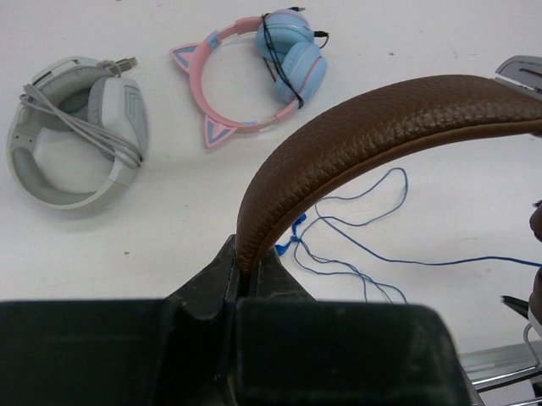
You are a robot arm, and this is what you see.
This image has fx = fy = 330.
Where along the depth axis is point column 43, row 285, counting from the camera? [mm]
455
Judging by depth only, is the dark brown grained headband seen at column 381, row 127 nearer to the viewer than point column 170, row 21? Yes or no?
yes
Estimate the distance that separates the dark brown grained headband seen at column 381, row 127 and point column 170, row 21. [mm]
584
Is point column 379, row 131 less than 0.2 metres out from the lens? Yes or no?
yes
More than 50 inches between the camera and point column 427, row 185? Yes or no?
no
